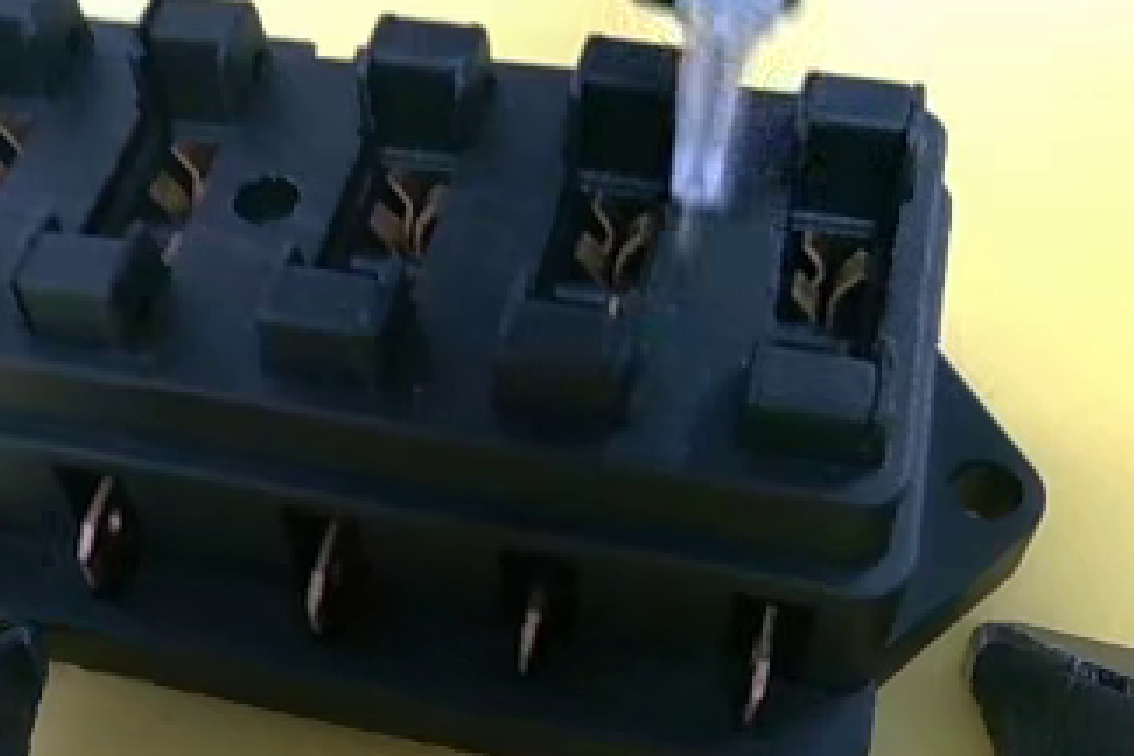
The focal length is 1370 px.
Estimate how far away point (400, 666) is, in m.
0.10
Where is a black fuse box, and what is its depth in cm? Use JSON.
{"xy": [334, 390], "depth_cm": 8.2}
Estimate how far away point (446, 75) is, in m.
0.09
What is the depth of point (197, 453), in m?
0.09
